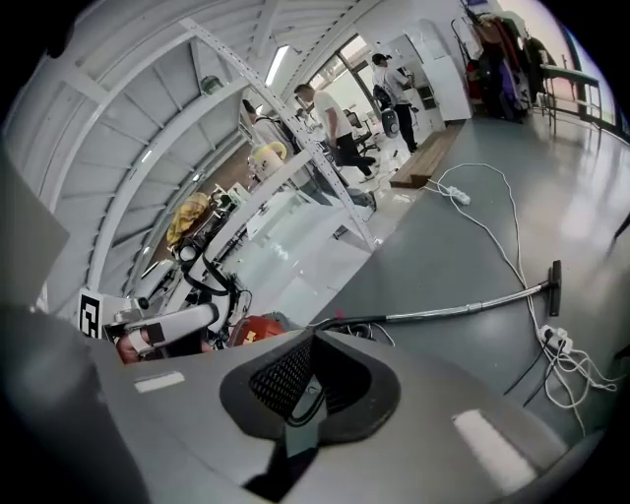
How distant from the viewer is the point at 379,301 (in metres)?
0.762

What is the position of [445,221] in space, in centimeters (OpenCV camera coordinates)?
(82.4, -21.0, 75.4)

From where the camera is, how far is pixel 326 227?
31.71 inches

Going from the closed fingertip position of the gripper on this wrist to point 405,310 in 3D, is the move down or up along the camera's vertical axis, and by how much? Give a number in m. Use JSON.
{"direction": "down", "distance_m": 0.224}

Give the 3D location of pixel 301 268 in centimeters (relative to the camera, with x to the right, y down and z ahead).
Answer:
(-7.5, 7.2, 80.1)

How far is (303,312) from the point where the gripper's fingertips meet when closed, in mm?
1148

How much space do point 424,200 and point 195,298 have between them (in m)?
1.760

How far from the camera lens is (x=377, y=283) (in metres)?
0.831

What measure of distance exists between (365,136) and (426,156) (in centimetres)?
188.7

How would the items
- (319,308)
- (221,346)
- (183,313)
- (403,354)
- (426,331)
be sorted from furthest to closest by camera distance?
(319,308), (221,346), (426,331), (183,313), (403,354)

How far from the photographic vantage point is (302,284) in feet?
4.541

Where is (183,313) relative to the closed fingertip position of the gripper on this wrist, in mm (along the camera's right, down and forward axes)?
(-126, 6, 8)

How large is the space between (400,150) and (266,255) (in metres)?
3.162

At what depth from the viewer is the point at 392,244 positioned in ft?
3.020

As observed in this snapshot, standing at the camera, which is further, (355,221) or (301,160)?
(355,221)

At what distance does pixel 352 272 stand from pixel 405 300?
49.1cm

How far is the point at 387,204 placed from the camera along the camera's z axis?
1.698 m

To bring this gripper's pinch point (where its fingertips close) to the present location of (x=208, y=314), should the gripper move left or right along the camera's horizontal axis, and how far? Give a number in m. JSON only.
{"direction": "left", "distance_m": 0.106}

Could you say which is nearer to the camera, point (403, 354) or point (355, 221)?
point (403, 354)

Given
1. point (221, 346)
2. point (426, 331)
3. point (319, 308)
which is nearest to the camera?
point (426, 331)

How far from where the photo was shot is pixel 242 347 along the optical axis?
7.7cm

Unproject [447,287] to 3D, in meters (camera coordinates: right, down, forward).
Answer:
(0.644, 0.161, 0.576)

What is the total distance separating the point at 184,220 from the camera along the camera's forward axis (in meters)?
0.498

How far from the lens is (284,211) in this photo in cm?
129.9

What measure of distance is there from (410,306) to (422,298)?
7.1 centimetres

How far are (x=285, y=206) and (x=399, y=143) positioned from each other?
312.6 cm

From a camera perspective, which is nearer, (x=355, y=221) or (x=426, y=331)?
(x=426, y=331)
